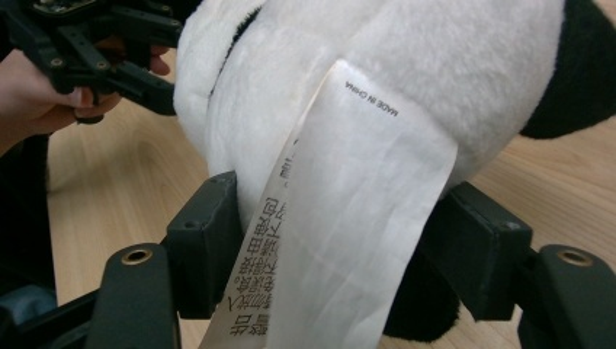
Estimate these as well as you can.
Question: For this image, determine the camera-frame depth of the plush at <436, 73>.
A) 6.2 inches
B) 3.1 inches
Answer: B

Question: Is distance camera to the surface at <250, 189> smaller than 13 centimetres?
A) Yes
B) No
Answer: A

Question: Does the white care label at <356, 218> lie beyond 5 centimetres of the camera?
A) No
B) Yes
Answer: B

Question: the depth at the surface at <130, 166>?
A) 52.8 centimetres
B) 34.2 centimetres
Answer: B

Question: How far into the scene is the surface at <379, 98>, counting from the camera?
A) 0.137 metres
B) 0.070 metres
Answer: B

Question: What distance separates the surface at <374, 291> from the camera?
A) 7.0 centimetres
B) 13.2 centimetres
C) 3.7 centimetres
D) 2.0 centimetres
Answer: A

